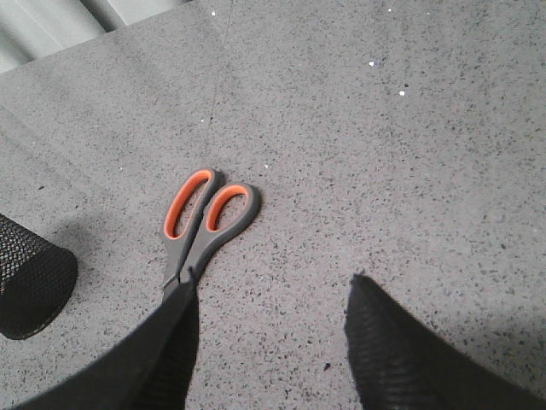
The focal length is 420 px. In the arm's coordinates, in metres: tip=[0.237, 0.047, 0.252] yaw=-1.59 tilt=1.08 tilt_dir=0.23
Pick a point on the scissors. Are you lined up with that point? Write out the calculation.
Scissors: at (190, 248)
Spot straight below the gripper: (390, 403)
Error right in the image ≈ -0.125 m
Error up in the image ≈ 0.118 m
Image right, in the arm's axes = (cos(yaw), sin(yaw)) = (cos(-1.59), sin(-1.59)) = (-0.019, -1.000)
Image up, in the arm's axes = (-sin(yaw), cos(yaw)) = (1.000, -0.019)
Move = error right × image right + error up × image up = -0.125 × (-0.019, -1.000) + 0.118 × (1.000, -0.019) = (0.120, 0.123) m
Target = tip + move = (0.237, 0.047) + (0.120, 0.123) = (0.357, 0.170) m
Distance to move = √(0.120² + 0.123²) = 0.172 m
Lined up (within 0.02 m)? 0.172 ≥ 0.02, so no
